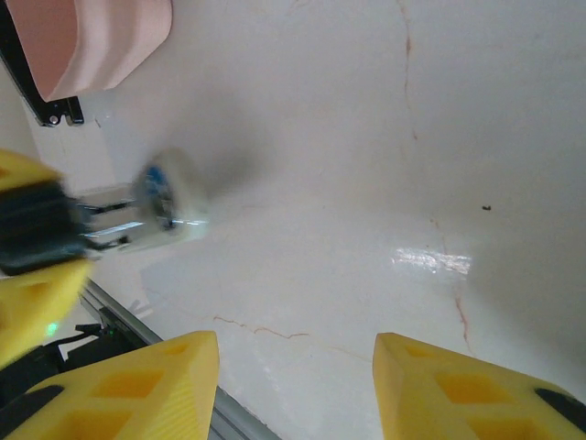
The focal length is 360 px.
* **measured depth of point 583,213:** 3.0 inches
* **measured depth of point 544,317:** 3.4 inches
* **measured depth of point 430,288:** 4.3 inches
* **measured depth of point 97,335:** 18.6 inches
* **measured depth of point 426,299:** 4.3 inches
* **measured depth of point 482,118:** 3.3 inches
